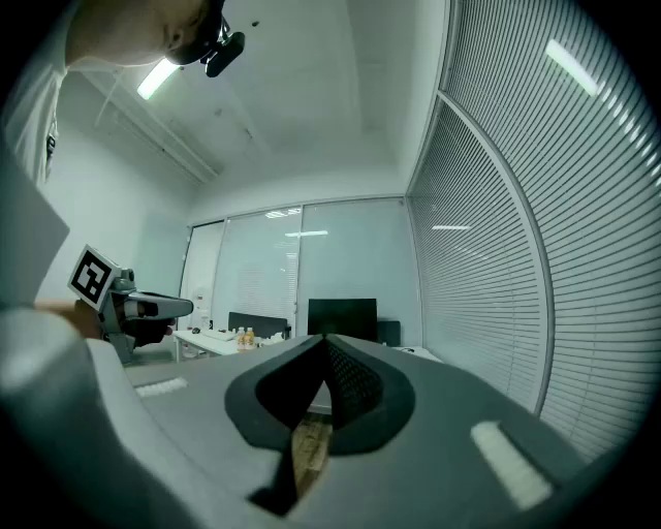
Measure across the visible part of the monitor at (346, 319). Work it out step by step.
Actual size ≈ 57.7 cm
Edge pixels: (308, 319), (376, 319)
Size in pixels = 376 - 308 = 68 px
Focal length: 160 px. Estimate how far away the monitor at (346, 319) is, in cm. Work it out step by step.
Distance from the camera = focal length * actual size / size in pixels = 160 * 57.7 / 68 = 135.8 cm
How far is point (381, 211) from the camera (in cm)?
158.4
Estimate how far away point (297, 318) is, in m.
1.485
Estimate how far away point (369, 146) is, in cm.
180.6
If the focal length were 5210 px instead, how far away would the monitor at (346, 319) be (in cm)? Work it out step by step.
Distance from the camera = focal length * actual size / size in pixels = 5210 * 57.7 / 68 = 4420.8 cm
